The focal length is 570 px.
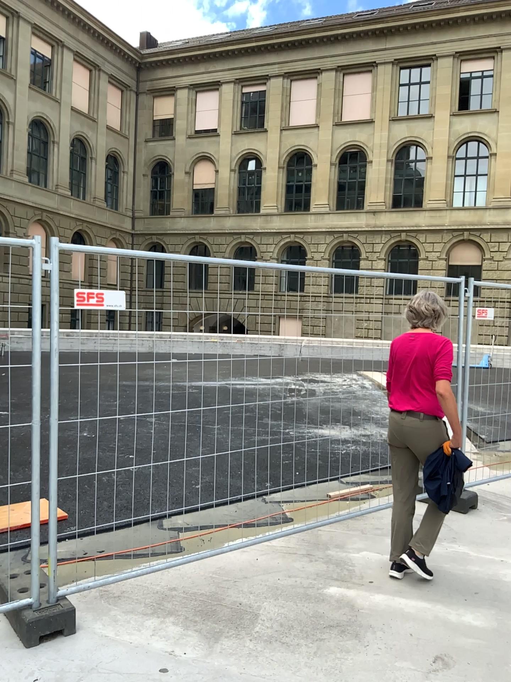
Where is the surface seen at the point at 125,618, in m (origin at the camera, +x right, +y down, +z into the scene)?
(-0.69, 1.47, 2.99)

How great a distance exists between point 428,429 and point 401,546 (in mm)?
760

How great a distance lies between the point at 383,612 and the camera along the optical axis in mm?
3092

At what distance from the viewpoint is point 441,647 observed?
278cm

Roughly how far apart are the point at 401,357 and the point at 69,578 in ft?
7.88

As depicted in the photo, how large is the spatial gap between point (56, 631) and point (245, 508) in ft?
6.58

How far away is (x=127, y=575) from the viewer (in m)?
3.46

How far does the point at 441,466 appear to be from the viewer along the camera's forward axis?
11.4 feet

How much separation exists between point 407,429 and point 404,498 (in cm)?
44

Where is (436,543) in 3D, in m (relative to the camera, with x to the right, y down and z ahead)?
(1.28, 1.46, 4.06)

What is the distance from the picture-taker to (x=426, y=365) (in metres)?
3.42

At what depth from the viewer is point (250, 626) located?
295 centimetres

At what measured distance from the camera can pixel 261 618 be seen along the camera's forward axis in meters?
3.03

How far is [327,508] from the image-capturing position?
470 cm

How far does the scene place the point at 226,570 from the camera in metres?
3.57

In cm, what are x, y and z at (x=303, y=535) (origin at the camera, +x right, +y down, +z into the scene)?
(34, 143, 415)
